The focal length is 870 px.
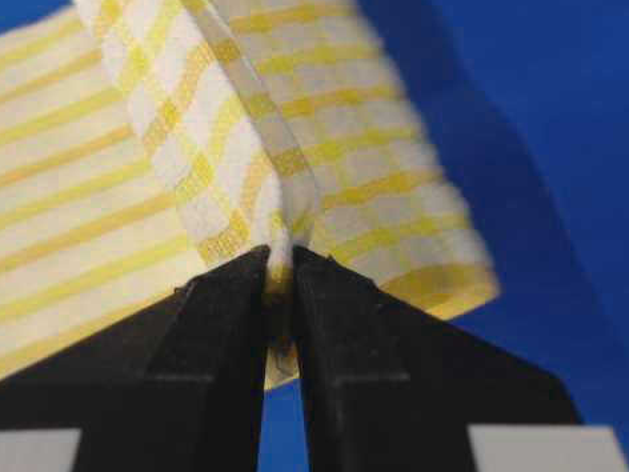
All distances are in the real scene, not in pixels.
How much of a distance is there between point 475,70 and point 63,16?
125 mm

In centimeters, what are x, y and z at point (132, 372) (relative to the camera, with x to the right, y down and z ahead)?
(-1.9, 1.4, 8.8)

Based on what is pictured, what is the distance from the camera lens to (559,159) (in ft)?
0.773

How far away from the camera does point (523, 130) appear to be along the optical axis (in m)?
0.240

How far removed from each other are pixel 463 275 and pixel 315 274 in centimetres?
10.2

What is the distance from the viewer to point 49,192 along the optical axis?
238 mm

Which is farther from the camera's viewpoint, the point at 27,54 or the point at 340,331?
the point at 27,54

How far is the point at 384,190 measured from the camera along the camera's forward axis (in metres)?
0.233

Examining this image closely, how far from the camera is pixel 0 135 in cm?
24.5

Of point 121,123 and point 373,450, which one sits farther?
point 121,123

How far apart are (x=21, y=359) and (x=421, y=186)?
4.56 inches

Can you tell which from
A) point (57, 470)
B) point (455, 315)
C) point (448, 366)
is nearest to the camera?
point (57, 470)

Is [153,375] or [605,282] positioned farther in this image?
[605,282]

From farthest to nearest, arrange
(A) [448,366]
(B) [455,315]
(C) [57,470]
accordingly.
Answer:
(B) [455,315], (A) [448,366], (C) [57,470]

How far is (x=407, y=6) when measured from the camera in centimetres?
25.6

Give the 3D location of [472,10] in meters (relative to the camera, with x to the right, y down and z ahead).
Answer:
(0.046, -0.065, 0.253)

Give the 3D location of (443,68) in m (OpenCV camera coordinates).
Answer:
(0.037, -0.048, 0.249)

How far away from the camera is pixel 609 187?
23.1 centimetres

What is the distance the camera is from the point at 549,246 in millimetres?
229

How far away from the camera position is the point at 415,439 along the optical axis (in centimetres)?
7.8

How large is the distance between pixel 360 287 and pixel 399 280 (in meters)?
0.100

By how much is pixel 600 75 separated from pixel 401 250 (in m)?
0.075

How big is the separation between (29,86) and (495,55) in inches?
5.30
